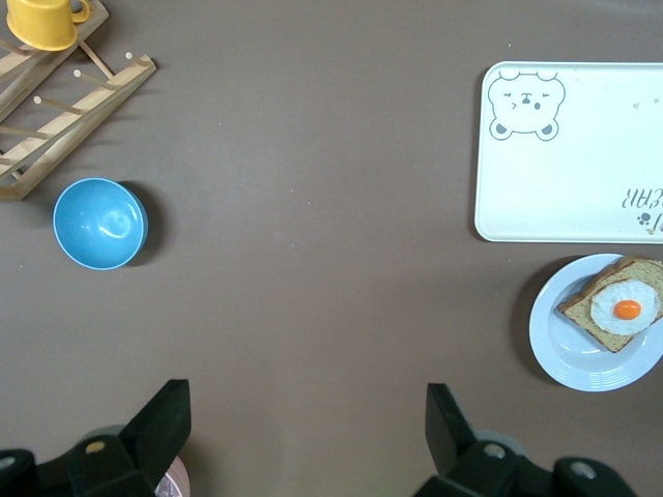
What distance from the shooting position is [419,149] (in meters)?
0.613

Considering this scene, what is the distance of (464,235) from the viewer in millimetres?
629

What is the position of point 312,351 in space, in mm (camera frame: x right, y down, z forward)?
(-37, 161, 657)

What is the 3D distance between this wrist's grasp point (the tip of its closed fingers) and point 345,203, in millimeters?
482

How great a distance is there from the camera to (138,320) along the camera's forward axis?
2.147ft

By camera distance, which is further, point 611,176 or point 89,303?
point 89,303

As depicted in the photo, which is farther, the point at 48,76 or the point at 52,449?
the point at 52,449

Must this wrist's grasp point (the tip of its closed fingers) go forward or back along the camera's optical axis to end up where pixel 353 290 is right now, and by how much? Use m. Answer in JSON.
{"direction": "forward", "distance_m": 0.478}

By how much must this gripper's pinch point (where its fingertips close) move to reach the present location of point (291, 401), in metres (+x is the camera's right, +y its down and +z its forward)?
(-0.062, 0.185, 0.504)

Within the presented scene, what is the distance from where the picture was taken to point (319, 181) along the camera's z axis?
62.2 cm

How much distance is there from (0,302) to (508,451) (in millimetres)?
810

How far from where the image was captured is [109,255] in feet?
2.020

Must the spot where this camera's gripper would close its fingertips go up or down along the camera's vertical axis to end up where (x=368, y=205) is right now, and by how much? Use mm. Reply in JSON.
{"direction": "up", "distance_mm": 136}

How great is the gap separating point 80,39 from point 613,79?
0.782 metres

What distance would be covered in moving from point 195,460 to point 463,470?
714 mm

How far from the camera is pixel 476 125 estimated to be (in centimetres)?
60.7

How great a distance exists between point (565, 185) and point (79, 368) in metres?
0.839

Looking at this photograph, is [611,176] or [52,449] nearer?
[611,176]

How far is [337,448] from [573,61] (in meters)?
0.716

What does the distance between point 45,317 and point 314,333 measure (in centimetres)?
44.5

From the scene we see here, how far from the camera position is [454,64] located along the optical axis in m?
0.596

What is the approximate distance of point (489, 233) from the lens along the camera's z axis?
0.625m

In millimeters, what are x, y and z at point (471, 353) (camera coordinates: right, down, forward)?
(224, 164, 654)

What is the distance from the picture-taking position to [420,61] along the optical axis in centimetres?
59.6

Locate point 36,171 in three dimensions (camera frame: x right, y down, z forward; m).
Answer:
(-0.450, -0.124, 0.601)
